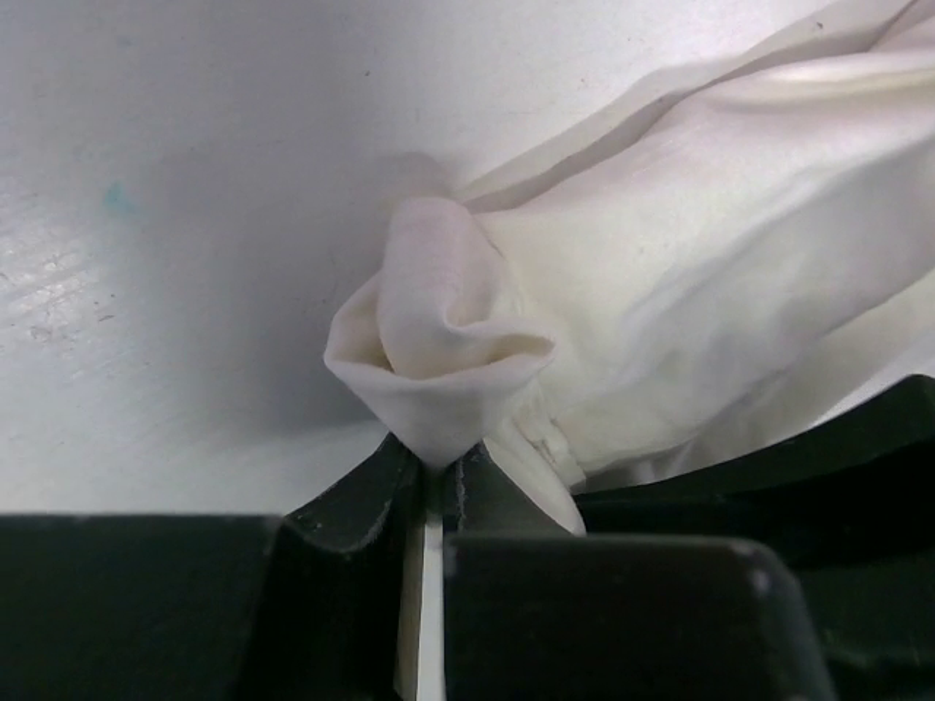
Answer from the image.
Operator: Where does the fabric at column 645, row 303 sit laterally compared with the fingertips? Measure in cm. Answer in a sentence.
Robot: The TCP must translate sideways to align with the fabric, by 5.0 centimetres right.
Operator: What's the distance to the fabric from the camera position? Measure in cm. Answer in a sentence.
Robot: From the viewpoint of this photo, the fabric is 14.0 centimetres away.
